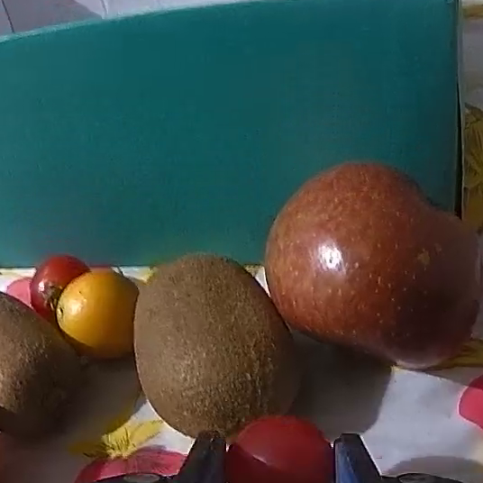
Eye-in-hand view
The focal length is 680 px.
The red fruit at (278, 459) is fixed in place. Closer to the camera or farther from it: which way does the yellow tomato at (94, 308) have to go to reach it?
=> closer
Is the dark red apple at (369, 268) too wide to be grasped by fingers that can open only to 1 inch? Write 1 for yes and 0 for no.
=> 1
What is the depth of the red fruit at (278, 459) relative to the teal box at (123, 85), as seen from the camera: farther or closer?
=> closer
